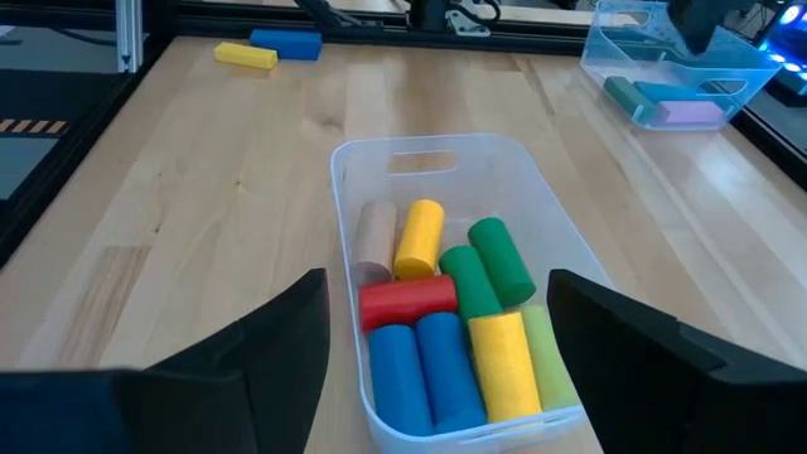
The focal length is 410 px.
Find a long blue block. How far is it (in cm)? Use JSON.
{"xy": [455, 397], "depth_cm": 21.7}
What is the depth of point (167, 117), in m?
0.419
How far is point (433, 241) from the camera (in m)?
0.292
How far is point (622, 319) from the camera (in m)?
0.074
